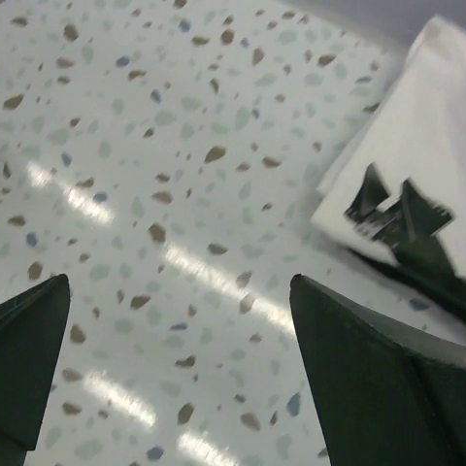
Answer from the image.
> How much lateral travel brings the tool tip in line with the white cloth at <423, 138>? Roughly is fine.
21 centimeters right
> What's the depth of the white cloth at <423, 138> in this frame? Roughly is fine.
33 centimeters
